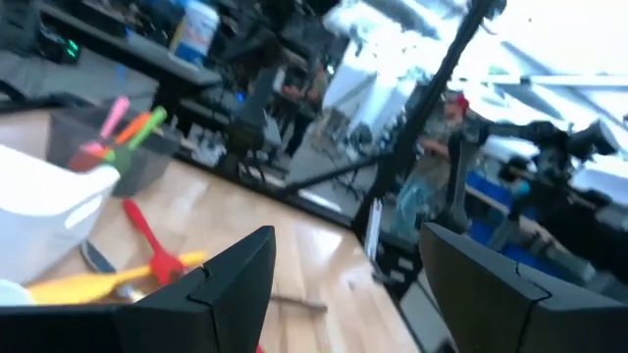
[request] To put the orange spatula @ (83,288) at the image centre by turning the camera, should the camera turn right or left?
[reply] left
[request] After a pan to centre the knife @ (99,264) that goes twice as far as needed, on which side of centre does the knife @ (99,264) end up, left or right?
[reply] right
